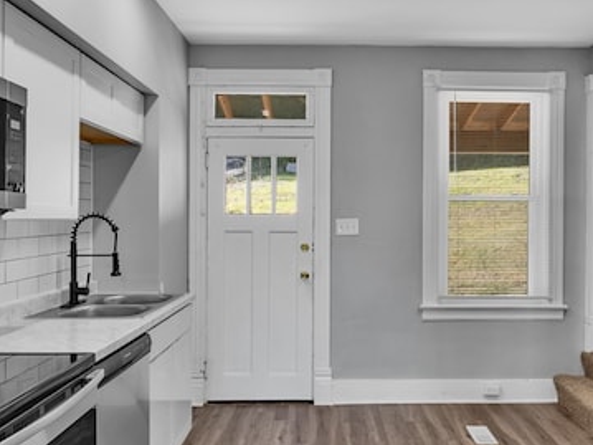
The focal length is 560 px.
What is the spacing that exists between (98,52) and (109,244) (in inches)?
49.3

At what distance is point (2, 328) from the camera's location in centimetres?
233

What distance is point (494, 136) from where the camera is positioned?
4.05m

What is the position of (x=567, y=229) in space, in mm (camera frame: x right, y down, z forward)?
(1993, 47, 3983)

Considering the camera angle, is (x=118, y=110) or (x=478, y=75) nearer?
(x=118, y=110)

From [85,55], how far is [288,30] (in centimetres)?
157

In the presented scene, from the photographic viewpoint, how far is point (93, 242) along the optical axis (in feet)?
11.0

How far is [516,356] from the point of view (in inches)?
158

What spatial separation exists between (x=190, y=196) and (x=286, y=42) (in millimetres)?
1294

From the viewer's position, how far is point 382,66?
4.02 meters

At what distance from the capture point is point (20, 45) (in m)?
2.03

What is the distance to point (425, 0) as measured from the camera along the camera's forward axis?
3176 mm

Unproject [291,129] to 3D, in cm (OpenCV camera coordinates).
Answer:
(-3, -67, 402)

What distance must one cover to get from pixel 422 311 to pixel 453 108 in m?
1.51

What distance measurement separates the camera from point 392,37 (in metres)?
3.82

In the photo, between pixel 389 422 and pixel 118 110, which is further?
pixel 389 422

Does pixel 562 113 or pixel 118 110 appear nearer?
pixel 118 110

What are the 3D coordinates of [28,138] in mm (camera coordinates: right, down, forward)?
(-965, -307, 2077)

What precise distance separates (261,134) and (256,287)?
1.09 m

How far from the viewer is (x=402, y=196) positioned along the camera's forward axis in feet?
13.2

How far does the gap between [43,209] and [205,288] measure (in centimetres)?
194
